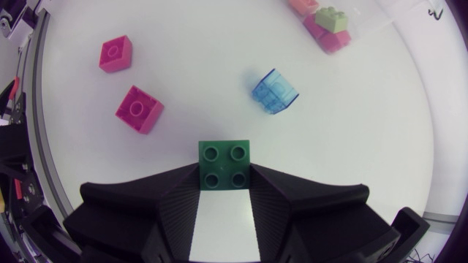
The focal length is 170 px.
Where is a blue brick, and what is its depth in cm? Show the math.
Pixel: (276, 92)
Edge pixels: (260, 80), (287, 106)
Span in pixels = √((287 - 260)² + (106 - 80)²) = 37 px
True span ≈ 3.0 cm
Distance from the camera = focal length × true span / span in pixels = 170 × 3.0 / 37 = 13.8 cm
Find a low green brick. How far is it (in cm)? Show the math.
Pixel: (224, 164)
Edge pixels: (224, 140), (224, 190)
Span in pixels = 190 - 140 = 50 px
True span ≈ 3.1 cm
Distance from the camera = focal length × true span / span in pixels = 170 × 3.1 / 50 = 10.5 cm
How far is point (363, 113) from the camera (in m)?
0.17
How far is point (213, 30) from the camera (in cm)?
16.7
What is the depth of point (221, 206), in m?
0.14
